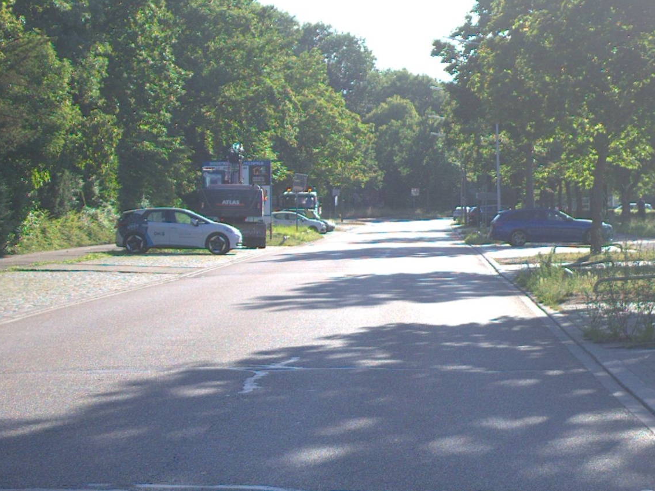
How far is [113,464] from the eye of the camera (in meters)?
11.6

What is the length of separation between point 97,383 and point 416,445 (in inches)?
203

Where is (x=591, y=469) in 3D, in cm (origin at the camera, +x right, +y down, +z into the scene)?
(150, 127, 1125)

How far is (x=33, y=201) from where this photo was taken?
202 ft

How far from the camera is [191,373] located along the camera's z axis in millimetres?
17399

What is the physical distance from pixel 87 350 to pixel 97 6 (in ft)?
194

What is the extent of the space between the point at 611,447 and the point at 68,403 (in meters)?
4.72

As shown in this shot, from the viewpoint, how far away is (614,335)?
2141cm

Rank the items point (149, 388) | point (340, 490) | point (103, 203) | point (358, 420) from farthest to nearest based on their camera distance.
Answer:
point (103, 203) → point (149, 388) → point (358, 420) → point (340, 490)

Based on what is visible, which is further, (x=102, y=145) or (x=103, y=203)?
(x=103, y=203)

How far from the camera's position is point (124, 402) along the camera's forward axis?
15.2 meters

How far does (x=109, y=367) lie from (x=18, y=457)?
646cm

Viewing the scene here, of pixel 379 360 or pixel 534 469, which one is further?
pixel 379 360

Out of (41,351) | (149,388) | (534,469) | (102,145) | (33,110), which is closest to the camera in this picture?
(534,469)

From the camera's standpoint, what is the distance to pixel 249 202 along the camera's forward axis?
78.0m

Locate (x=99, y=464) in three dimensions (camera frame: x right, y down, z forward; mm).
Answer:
(-1322, 1264, 11576)

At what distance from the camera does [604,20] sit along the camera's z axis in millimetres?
31604

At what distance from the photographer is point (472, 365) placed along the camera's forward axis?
18404mm

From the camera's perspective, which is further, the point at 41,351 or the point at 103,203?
the point at 103,203

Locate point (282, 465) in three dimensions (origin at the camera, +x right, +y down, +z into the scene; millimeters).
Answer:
(-260, 1265, 11519)

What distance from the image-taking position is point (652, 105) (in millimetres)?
32838

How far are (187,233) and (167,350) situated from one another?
46.3 m

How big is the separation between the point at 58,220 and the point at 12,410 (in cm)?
5424
